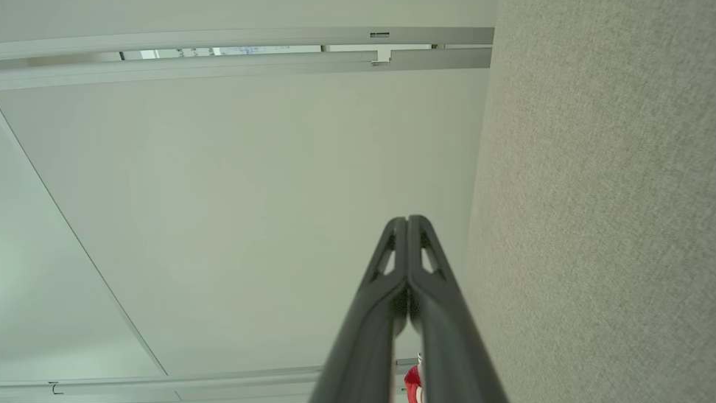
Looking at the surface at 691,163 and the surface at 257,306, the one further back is the surface at 257,306.
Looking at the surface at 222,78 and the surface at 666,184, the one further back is the surface at 222,78.
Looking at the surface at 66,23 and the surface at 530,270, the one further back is the surface at 66,23.
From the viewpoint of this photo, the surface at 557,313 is 25.2 cm away.
